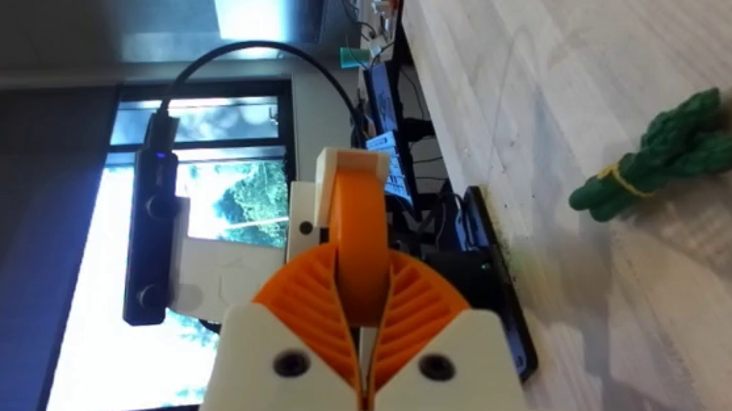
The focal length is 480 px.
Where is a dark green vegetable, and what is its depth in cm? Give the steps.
Pixel: (660, 162)
Opposite edges: (573, 209), (728, 123)
Size in pixels = √((728 − 573)² + (209 − 123)²) = 177 px
Real size ≈ 8.3 cm
Distance from the camera = focal length × real size ÷ size in pixels = 480 × 8.3 ÷ 177 = 22.5 cm
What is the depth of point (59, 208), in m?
2.370
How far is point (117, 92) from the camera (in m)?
2.752
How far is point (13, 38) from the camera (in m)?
2.402
